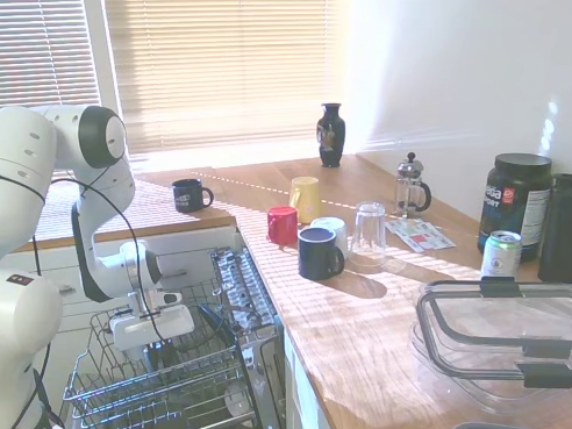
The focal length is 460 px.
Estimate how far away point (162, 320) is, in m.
1.136
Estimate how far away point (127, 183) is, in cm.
90.3
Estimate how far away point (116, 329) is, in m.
1.120
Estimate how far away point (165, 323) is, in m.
1.134
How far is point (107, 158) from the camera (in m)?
0.740
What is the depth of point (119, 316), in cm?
113.9
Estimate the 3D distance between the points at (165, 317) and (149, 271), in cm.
16.0
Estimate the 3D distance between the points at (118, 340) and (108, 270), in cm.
20.2
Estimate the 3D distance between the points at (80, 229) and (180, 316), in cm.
34.3
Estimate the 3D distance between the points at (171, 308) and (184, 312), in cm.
3.3
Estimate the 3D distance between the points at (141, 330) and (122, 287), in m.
0.150
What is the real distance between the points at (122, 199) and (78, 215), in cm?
10.0
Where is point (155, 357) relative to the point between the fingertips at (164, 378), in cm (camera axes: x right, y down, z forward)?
-2.2, -5.3, -0.6
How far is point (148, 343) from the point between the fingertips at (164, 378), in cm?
9.6
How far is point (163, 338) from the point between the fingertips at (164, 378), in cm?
9.7
